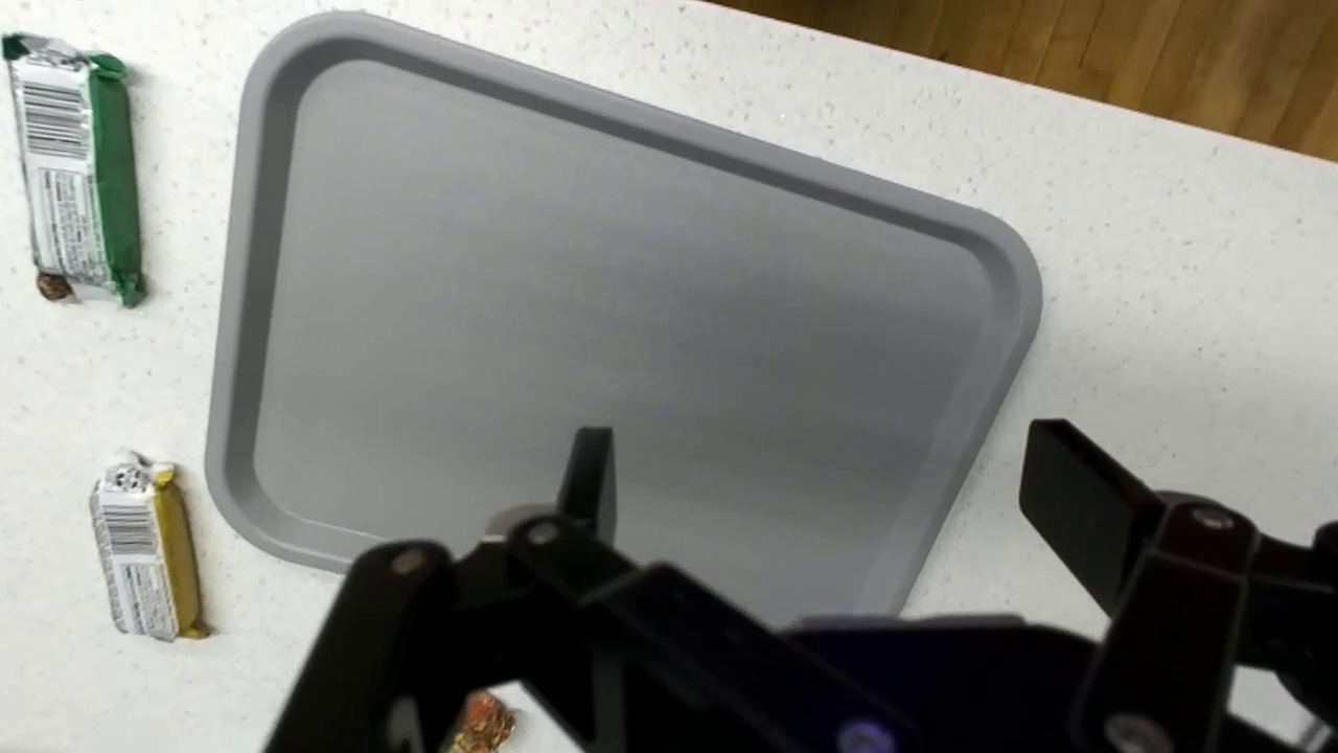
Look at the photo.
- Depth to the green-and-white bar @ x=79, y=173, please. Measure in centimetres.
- The green-and-white bar @ x=79, y=173 lies at roughly 36.2 cm from the camera.
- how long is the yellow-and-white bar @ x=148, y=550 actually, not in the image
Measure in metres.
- The object referred to as the yellow-and-white bar @ x=148, y=550 is roughly 0.115 m long.
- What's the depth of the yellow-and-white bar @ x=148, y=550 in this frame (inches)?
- From the viewpoint of this photo, the yellow-and-white bar @ x=148, y=550 is 17.0 in away.
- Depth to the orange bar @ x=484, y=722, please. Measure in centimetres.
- Seen from the camera, the orange bar @ x=484, y=722 lies at a depth of 49.1 cm.
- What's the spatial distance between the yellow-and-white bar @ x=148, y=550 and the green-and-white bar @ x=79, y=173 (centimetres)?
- As the crow flies, the yellow-and-white bar @ x=148, y=550 to the green-and-white bar @ x=79, y=173 is 20.9 cm.
